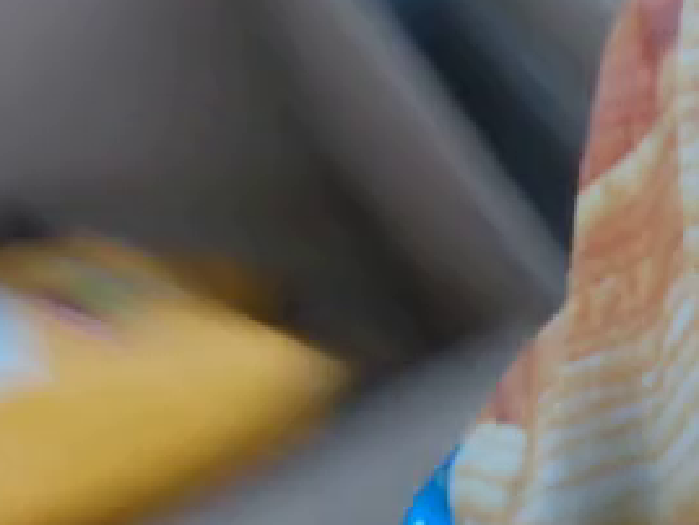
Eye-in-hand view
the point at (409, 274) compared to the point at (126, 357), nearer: the point at (126, 357)
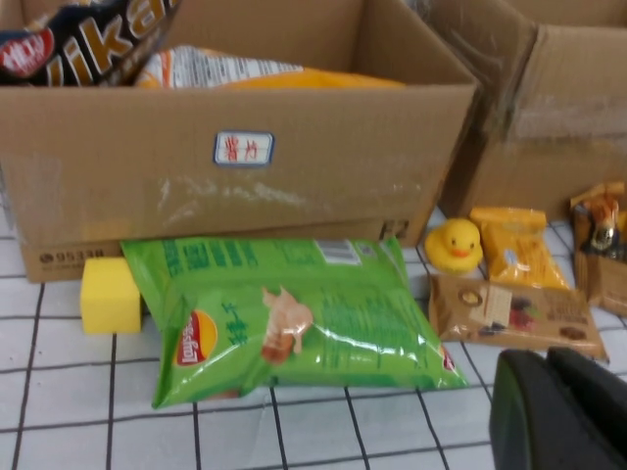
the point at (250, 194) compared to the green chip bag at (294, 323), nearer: the green chip bag at (294, 323)
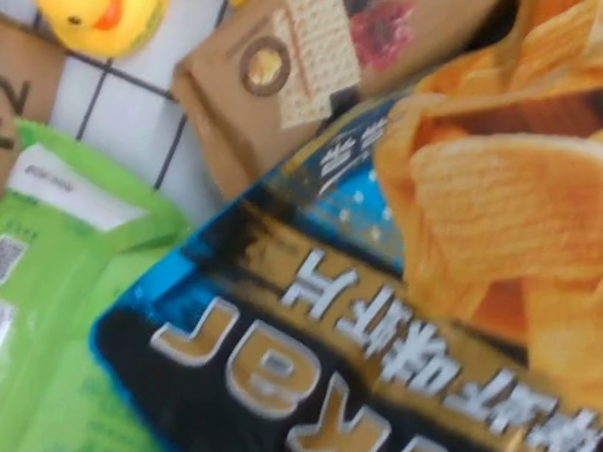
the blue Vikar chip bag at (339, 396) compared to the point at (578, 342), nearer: the point at (578, 342)
